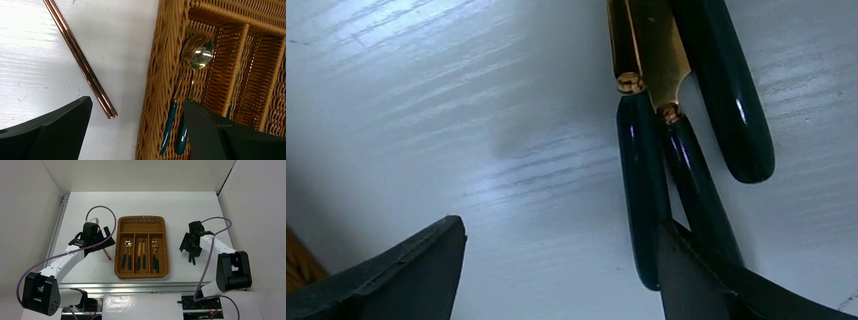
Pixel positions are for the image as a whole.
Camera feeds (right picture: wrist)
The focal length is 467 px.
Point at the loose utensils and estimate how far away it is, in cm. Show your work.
Pixel: (707, 53)
Edge pixels: (682, 40), (732, 22)
Apparent size = √((732 - 682)² + (40 - 22)²) = 53 px
Real size ≈ 1.4 cm
Depth = focal length · real size / apparent size = 467 · 1.4 / 53 = 12.3 cm
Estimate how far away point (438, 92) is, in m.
0.153
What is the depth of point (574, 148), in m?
0.158
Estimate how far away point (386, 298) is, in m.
0.089
